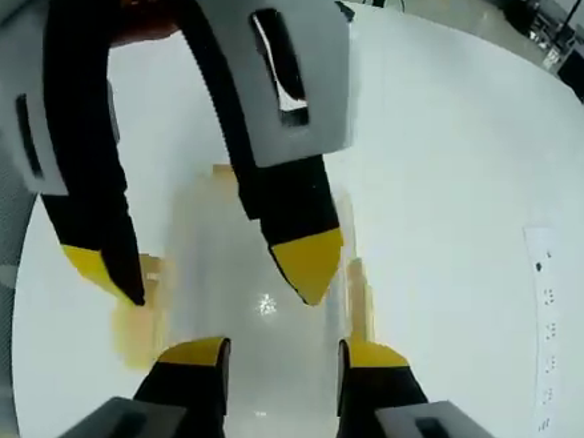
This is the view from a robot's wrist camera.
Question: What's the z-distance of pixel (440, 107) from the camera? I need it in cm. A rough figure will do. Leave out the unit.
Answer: 31

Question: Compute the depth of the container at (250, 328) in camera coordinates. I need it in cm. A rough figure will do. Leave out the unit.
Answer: 20

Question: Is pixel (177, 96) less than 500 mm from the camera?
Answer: Yep

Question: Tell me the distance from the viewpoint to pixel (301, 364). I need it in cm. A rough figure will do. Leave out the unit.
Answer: 20

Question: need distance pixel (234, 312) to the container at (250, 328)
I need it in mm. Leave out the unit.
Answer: 18

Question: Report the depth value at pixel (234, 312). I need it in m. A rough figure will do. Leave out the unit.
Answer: 0.21

